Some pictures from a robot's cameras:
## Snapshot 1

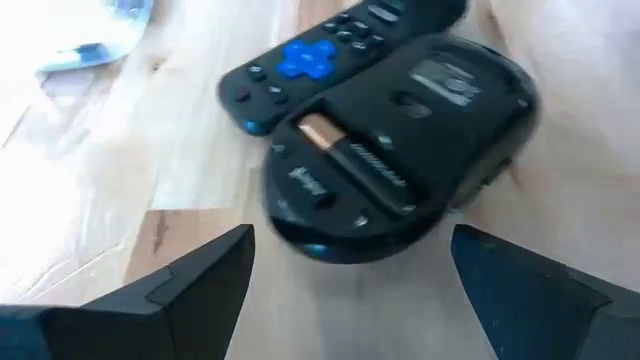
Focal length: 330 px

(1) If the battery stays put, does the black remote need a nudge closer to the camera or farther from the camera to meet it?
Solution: closer
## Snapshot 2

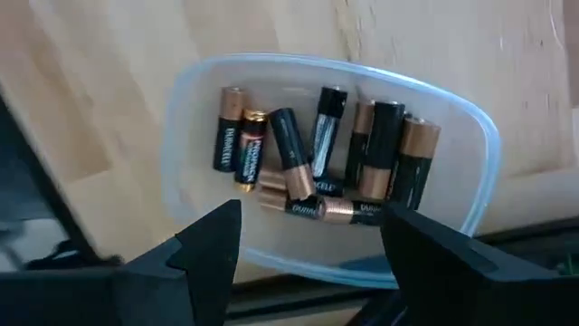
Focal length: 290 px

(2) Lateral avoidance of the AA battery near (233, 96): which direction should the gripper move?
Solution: right
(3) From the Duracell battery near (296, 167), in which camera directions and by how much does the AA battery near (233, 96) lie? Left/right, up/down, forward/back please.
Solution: 3.4 centimetres to the left / 3.9 centimetres up / 0.1 centimetres forward
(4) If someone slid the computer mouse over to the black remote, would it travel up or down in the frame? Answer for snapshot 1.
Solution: up
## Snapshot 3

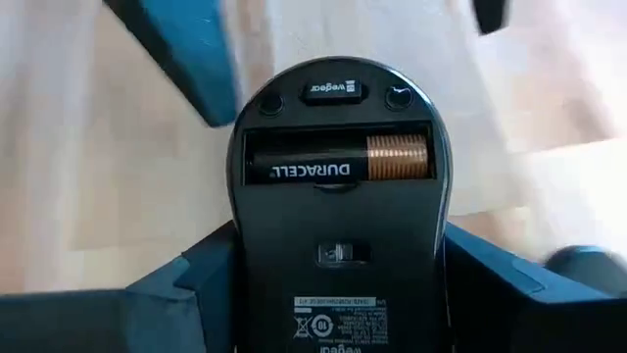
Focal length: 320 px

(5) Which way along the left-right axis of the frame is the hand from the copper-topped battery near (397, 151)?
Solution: left
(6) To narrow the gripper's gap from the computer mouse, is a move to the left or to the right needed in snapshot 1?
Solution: right
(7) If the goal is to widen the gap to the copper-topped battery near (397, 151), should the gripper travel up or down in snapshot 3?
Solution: down
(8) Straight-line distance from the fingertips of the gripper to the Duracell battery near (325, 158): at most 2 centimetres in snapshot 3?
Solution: no
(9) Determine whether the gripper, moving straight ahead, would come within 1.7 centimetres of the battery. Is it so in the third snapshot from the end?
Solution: no
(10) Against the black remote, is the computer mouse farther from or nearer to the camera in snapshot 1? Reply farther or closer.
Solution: closer
